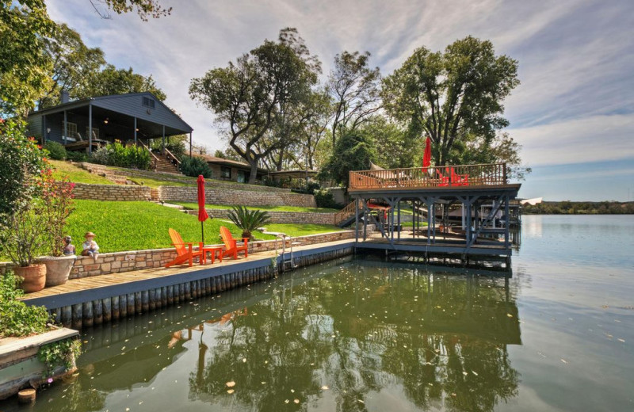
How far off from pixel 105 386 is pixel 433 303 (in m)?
7.85

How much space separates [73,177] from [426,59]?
29472 mm

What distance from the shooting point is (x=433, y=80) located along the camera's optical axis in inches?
1137

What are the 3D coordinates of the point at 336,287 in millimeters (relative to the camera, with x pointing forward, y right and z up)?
(10508, 684, -2861)

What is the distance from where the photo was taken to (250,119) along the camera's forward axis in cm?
3144

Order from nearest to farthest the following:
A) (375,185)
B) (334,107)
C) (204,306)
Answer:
(204,306), (375,185), (334,107)

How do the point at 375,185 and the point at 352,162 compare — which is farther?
the point at 352,162

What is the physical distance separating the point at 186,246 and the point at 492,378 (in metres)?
9.37

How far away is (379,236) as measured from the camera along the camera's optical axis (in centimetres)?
2094

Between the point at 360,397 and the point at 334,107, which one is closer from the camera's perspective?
the point at 360,397

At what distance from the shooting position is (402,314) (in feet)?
25.2

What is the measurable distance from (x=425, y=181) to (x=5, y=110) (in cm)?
1513

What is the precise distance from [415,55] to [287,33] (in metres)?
13.1

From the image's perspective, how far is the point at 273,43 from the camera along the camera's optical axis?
2911 centimetres

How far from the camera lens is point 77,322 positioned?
19.9 feet

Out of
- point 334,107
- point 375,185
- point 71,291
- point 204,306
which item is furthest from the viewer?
point 334,107

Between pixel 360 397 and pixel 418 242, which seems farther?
pixel 418 242

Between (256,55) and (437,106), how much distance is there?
61.9 ft

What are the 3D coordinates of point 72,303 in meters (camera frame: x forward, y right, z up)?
(5.91, -4.85, -1.94)

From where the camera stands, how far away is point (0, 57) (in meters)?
6.95

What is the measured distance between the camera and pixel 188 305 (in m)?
8.26

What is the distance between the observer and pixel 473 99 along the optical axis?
28.0 meters

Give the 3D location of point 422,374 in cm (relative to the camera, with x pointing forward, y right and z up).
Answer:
(476, 169, -269)
